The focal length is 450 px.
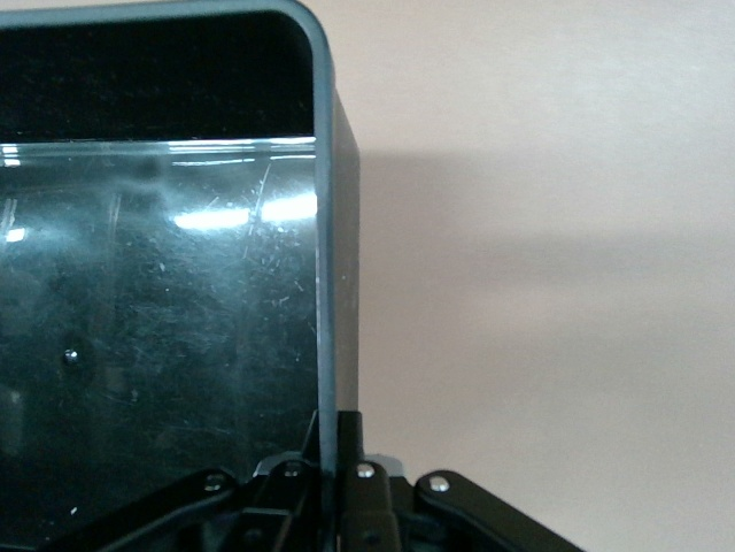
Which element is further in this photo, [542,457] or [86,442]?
[542,457]

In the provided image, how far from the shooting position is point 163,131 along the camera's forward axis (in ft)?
0.691

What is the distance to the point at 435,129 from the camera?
0.266 metres

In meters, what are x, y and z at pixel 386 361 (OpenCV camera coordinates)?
(0.011, 0.056, 0.298)

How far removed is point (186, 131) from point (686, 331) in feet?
1.086

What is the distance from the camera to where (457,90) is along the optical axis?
261 mm

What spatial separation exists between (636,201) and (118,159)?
0.302m

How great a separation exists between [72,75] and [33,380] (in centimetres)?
17.6

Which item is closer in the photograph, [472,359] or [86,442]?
[86,442]

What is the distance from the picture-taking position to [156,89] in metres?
0.160

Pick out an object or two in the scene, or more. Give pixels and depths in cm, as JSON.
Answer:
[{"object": "box", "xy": [334, 289], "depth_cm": 12.1}]

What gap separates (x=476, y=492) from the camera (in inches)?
4.23

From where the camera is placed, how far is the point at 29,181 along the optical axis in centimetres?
23.2

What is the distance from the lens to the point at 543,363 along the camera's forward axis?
30.1 centimetres

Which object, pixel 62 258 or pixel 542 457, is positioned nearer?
pixel 62 258

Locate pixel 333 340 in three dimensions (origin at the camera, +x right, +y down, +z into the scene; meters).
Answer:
(-0.010, 0.017, 0.123)

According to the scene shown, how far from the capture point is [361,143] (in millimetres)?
267

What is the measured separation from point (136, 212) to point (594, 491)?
14.06 inches
